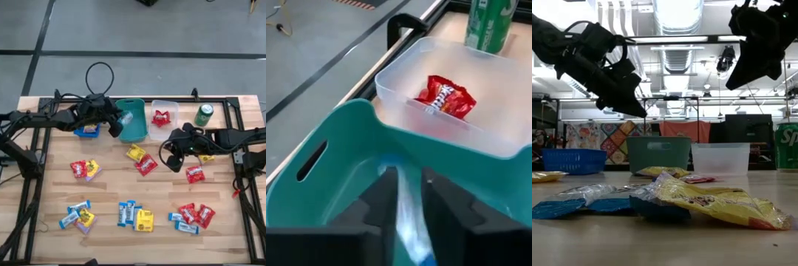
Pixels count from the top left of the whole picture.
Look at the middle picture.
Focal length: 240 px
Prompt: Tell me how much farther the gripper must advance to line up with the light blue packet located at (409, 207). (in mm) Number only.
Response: 103

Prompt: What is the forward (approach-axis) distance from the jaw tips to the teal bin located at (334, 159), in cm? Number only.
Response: 12.0

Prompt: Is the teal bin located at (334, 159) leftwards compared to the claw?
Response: Yes

